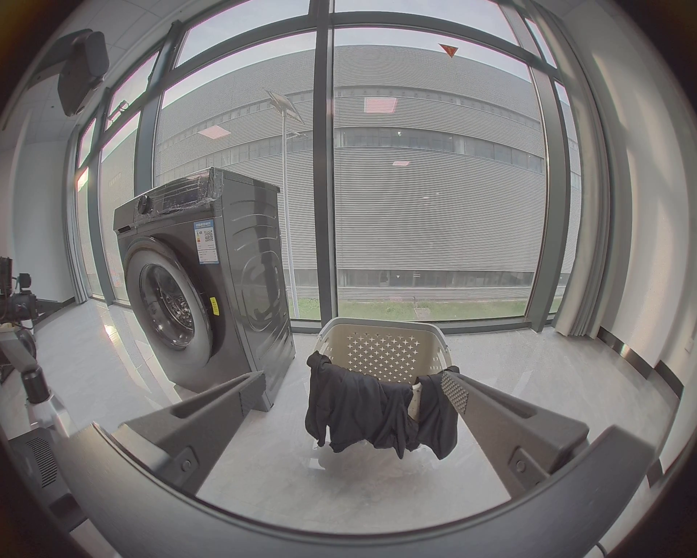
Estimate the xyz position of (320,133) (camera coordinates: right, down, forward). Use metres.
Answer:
(-0.129, -0.661, 0.725)

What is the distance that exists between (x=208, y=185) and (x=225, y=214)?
0.086 meters

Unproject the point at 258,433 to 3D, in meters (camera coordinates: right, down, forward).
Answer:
(-0.323, 0.552, 0.515)

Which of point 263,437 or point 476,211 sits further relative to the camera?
point 476,211

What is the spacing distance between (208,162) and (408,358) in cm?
154.0

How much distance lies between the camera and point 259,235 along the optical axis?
0.590m

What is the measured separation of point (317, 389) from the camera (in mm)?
400

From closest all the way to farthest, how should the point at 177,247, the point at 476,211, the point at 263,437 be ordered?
the point at 177,247, the point at 263,437, the point at 476,211

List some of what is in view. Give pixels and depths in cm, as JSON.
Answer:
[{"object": "basket", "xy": [384, 350], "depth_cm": 65.2}]

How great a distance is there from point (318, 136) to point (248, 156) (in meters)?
0.483

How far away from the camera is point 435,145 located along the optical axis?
0.830 metres

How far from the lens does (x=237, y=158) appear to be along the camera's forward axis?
2.963 feet

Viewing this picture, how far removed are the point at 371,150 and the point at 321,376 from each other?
102.7cm

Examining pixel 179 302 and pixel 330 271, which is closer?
pixel 179 302

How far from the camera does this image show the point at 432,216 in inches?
37.63

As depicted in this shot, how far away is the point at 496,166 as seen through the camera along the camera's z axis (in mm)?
826

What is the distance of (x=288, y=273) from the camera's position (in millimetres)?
1100

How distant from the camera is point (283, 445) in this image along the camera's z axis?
485 mm
